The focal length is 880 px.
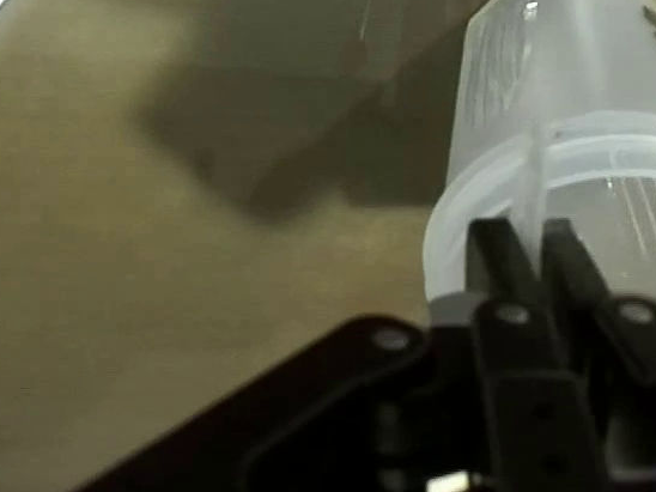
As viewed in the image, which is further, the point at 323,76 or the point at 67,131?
the point at 67,131

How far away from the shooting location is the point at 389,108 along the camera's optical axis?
1.129 feet

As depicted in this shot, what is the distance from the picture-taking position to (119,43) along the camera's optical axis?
342mm

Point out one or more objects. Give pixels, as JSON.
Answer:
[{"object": "small scoop", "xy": [533, 176]}]

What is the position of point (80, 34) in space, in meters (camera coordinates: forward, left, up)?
(0.341, 0.095, 0.082)

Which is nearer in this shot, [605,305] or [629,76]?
[605,305]

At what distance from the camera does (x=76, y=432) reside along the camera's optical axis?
520 mm

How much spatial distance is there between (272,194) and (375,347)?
0.268m

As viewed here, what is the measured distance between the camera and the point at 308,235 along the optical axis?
1.298 ft

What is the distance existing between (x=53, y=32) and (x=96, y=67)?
20mm

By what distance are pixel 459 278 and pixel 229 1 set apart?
16.6 centimetres

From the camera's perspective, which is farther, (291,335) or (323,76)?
(291,335)

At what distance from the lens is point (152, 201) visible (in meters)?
0.394

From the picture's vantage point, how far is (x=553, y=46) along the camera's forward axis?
231 millimetres

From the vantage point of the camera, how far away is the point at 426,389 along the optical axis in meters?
0.121

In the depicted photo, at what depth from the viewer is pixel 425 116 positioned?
34.5 centimetres

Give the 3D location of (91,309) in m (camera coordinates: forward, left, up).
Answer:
(0.447, 0.117, -0.031)

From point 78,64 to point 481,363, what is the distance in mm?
278
